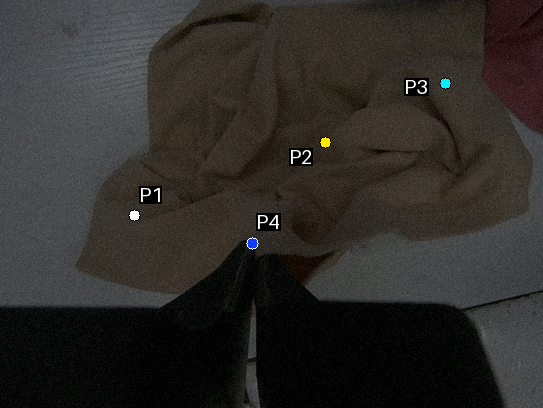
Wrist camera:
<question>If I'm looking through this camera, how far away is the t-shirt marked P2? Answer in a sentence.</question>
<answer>From the viewpoint of this photo, the t-shirt marked P2 is 252 mm away.</answer>
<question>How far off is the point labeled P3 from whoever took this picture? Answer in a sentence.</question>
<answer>From where the picture was taken, the point labeled P3 is about 231 mm away.</answer>
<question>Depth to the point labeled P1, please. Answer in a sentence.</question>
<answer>The depth at the point labeled P1 is 269 mm.</answer>
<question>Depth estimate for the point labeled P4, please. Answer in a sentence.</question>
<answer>Judging by eye, the point labeled P4 is 140 mm from the camera.</answer>
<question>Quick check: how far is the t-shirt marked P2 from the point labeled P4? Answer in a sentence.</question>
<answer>A string stretched from the t-shirt marked P2 to the point labeled P4 would measure 135 mm.</answer>
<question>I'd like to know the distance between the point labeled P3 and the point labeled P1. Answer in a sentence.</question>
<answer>Going straight from the point labeled P3 to the point labeled P1 covers 244 mm.</answer>
